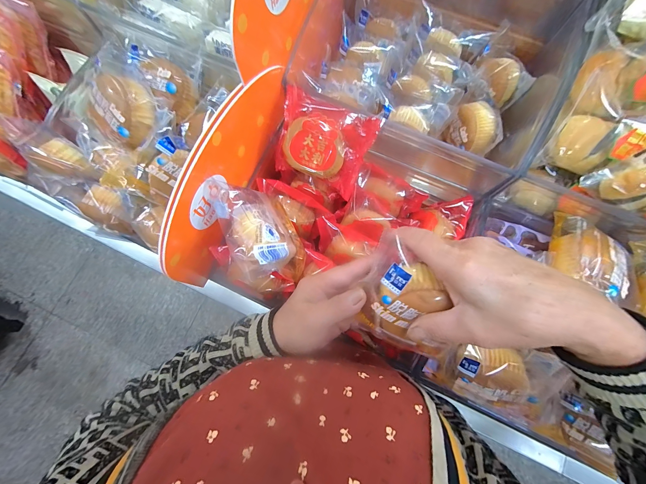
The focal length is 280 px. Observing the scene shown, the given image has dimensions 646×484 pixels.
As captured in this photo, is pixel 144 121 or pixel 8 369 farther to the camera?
pixel 8 369

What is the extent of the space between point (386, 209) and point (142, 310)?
51.30 inches

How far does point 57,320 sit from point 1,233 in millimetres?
533

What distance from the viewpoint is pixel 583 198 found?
0.327 m

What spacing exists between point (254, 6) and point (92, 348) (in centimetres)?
151.6

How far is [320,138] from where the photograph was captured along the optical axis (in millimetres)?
332

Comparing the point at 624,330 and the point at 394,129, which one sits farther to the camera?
the point at 394,129

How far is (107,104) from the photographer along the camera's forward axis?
32.2 centimetres

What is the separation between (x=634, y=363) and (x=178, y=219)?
0.350m

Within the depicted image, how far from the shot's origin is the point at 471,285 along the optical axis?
186 millimetres

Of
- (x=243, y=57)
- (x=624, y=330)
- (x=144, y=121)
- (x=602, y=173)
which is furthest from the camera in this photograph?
(x=144, y=121)

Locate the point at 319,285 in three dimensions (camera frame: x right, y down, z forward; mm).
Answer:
(-3, 41, 265)

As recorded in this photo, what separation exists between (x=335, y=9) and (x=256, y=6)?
22.7cm

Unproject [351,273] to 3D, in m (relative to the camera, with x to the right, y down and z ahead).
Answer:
(0.027, 0.030, 0.266)

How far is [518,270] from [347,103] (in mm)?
314

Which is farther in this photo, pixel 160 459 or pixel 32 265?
pixel 32 265

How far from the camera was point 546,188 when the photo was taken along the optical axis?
1.149 feet

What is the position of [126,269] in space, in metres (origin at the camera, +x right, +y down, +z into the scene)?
(-0.930, 0.129, 1.314)

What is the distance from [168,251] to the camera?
0.278 m

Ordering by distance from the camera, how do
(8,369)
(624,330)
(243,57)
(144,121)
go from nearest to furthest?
(624,330)
(243,57)
(144,121)
(8,369)

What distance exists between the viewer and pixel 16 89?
1.448 feet

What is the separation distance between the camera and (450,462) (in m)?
0.187

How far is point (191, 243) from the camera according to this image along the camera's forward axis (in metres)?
0.311
